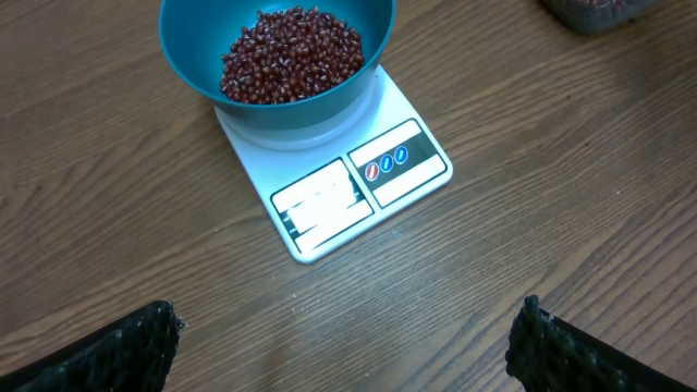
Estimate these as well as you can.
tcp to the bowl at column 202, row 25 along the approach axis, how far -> 0.242 m.
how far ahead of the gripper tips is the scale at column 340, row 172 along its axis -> 0.202 m.
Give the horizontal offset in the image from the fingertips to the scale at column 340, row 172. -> Left 0.008 m.
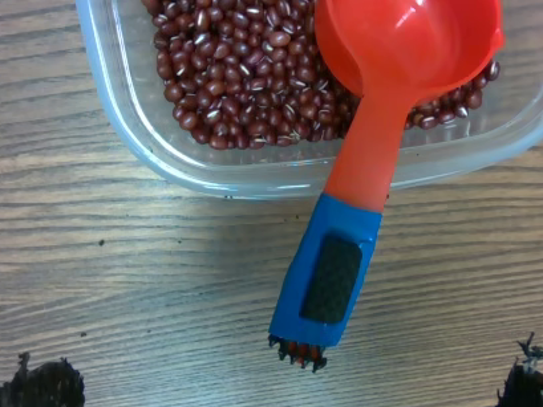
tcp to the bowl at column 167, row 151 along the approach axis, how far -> 0.062 m.
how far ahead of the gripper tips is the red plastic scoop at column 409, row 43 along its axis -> 0.083 m.
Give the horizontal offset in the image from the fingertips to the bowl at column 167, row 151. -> Left 0.041 m.
